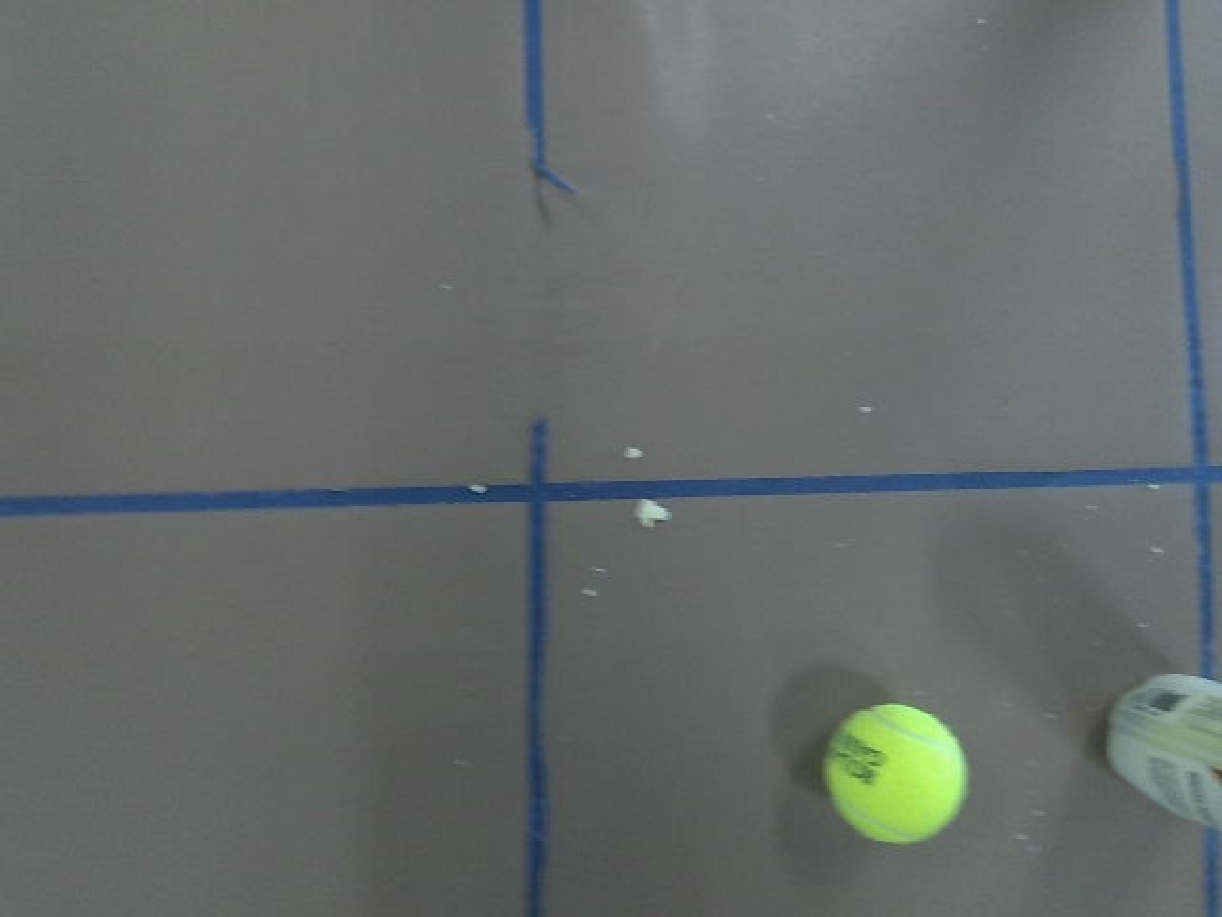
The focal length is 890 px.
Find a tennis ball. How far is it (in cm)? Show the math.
Position in the image: (892, 765)
Opposite edges: (825, 773), (967, 773)
Size in pixels = 967 - 825 = 142 px
Real size ≈ 6.8 cm
Depth = focal length * real size / size in pixels = 890 * 6.8 / 142 = 42.6 cm
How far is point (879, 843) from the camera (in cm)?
49.1
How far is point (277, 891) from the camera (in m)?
0.444
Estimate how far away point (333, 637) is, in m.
0.453
